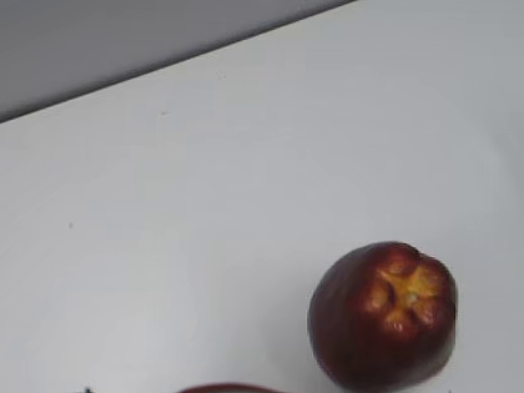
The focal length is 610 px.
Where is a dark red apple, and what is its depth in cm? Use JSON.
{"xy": [382, 308], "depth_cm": 26.1}
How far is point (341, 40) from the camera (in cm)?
37.6
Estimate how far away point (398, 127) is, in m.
0.366
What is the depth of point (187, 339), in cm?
33.7
